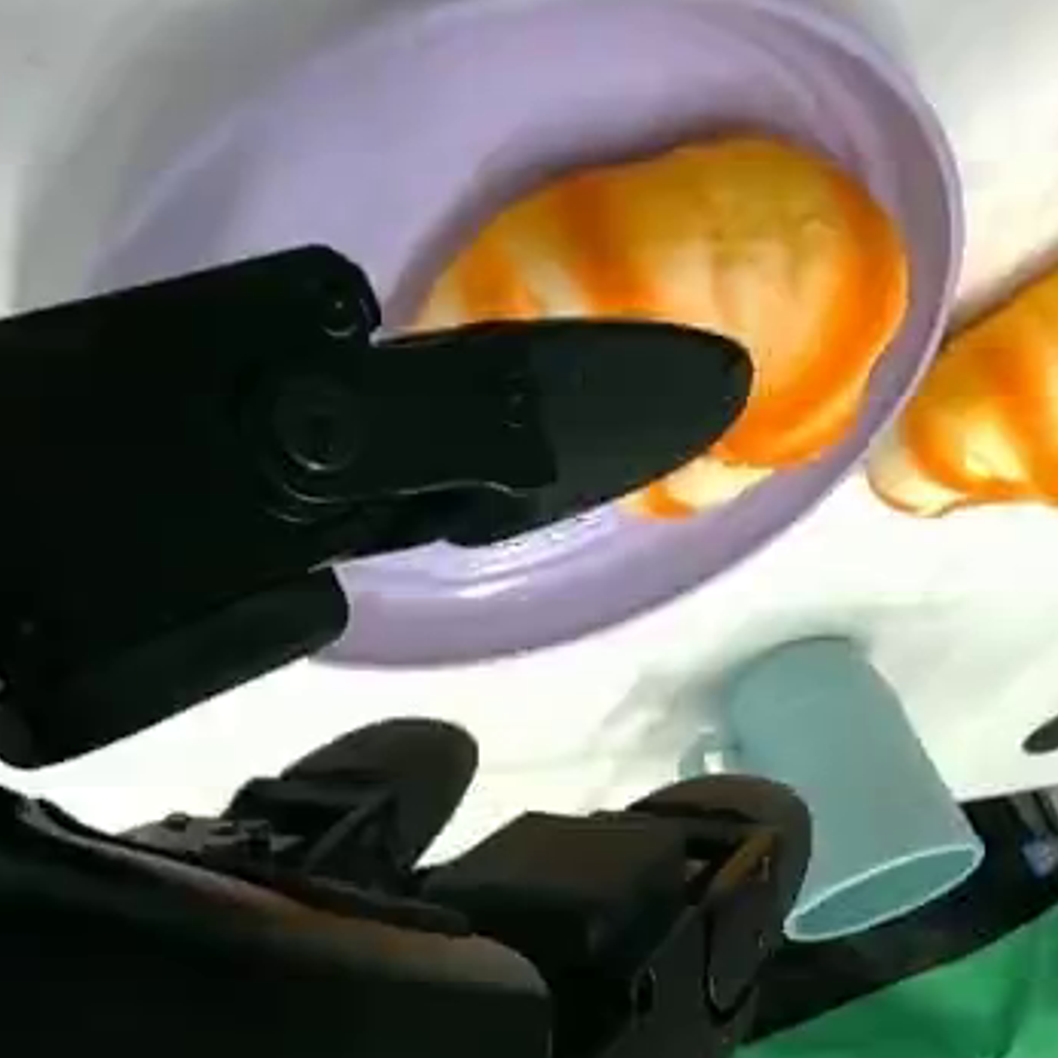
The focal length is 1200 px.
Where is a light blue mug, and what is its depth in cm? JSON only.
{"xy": [849, 782], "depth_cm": 42.7}
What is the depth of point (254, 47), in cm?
20.2
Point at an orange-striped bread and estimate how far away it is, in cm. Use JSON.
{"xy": [699, 260], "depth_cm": 23.0}
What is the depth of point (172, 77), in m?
0.202
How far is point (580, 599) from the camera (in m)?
0.347
